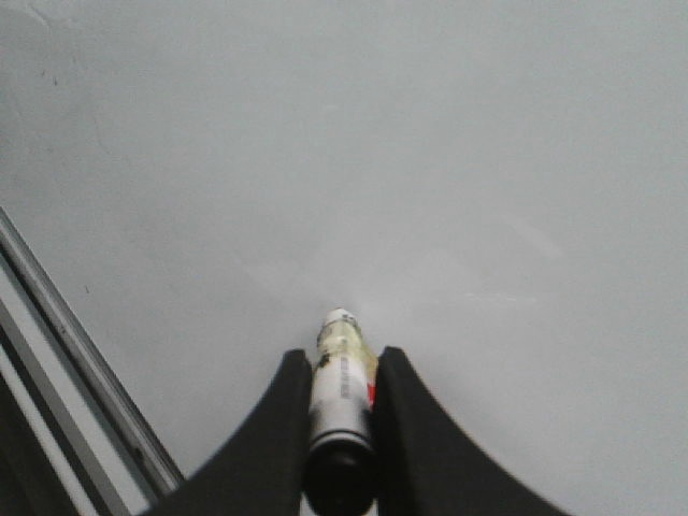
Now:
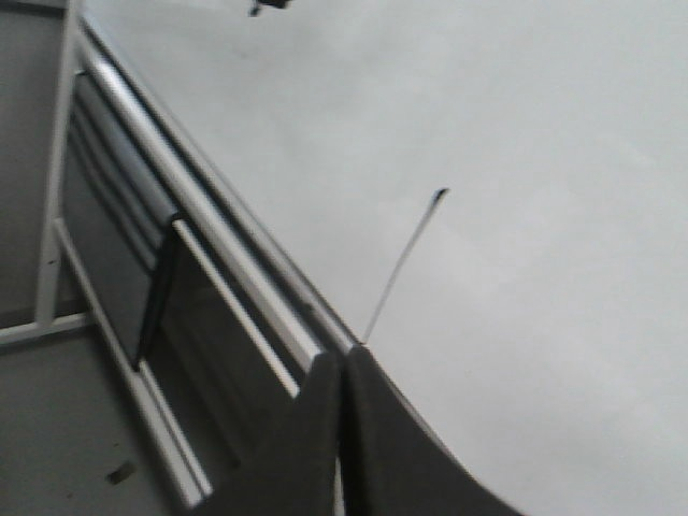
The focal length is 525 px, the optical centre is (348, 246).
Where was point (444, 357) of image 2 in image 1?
out of view
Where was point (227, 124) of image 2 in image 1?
[37, 170]
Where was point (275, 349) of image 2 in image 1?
[88, 499]
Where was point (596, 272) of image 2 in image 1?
[577, 482]
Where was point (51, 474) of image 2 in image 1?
out of view
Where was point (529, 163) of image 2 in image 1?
[477, 299]
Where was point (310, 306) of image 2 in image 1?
[140, 453]
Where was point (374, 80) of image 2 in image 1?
[250, 141]
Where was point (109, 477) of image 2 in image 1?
out of view
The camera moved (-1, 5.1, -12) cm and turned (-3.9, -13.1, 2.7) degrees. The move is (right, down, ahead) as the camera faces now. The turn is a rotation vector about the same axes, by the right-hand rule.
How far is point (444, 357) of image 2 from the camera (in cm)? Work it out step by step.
Match in image 1: out of view, so can't triangulate
Depth by eye: about 36.9 cm
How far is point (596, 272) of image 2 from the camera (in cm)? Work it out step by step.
Match in image 1: (577, 482)
Lens distortion: small
With the camera's turn undone = (577, 482) rotated by (3.9, 13.1, -2.7) degrees = (741, 455)
Shift in y = 455 - 272 = 183 px
Pixels from centre = 455 - 246 = 209 px
Depth = (focal length * move down - pixels from centre * move ahead) / shift = (525 * 5.1 - 209 * (-12)) / 183 = (2677.5 - (-2508)) / 183 = 5185.5 / 183 = 28.3 cm
